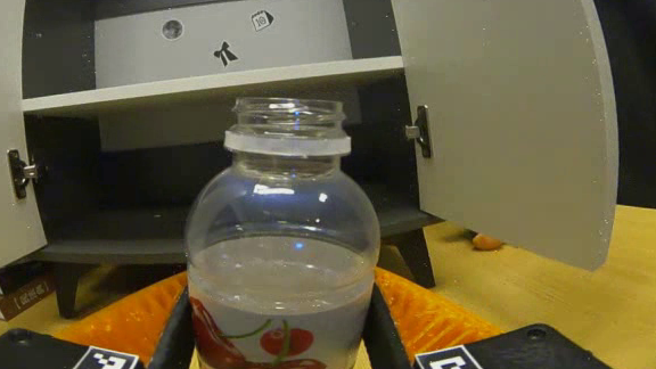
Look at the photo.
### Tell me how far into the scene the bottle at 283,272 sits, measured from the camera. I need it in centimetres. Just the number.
9.9

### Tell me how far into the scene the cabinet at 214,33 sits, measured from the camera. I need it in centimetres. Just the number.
56.4

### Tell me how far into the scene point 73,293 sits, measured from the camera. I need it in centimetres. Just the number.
36.0

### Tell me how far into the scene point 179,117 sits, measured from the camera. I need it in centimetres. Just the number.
56.3

